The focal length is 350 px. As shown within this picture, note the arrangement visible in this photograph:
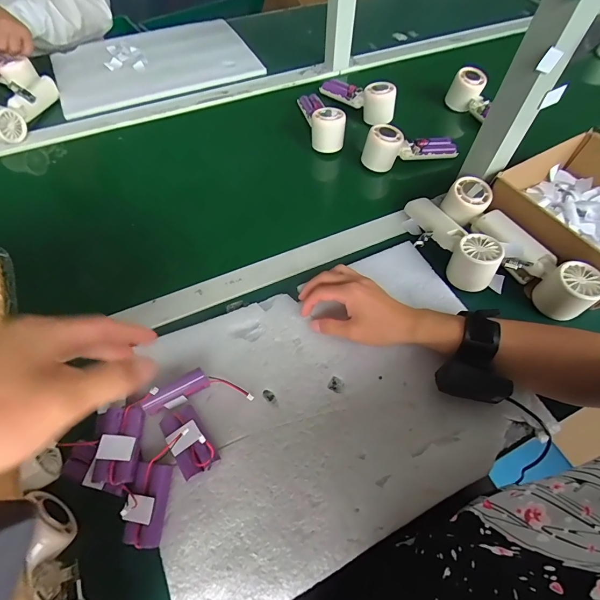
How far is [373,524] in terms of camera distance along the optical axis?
32.3cm

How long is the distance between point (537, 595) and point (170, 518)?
11.22 inches

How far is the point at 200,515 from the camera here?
12.79 inches

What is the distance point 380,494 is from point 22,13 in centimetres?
106.8

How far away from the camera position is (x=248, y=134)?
0.664 metres

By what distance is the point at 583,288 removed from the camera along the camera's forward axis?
1.324ft

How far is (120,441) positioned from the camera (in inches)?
13.00

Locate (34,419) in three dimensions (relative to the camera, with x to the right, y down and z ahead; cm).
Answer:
(-11.5, 5.2, 15.2)

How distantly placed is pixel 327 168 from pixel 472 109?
1.036ft

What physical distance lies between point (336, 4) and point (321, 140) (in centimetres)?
30.3

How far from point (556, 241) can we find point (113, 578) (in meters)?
0.593

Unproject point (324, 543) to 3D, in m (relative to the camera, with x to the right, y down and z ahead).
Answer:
(0.022, 0.219, 0.316)

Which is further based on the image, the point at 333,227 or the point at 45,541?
the point at 333,227

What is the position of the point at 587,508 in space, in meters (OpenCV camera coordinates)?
(0.199, 0.144, 0.243)

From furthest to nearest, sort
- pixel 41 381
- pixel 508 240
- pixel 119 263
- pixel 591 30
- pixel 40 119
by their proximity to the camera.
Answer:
1. pixel 119 263
2. pixel 40 119
3. pixel 508 240
4. pixel 591 30
5. pixel 41 381

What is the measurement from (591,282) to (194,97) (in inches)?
28.18

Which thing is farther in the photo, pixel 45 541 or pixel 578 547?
pixel 45 541

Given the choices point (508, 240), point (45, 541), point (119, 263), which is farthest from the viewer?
point (119, 263)

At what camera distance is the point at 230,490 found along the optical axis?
0.335 meters

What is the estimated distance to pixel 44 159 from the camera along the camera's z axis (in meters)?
0.665

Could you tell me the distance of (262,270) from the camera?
1.584 ft

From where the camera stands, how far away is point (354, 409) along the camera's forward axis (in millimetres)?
378
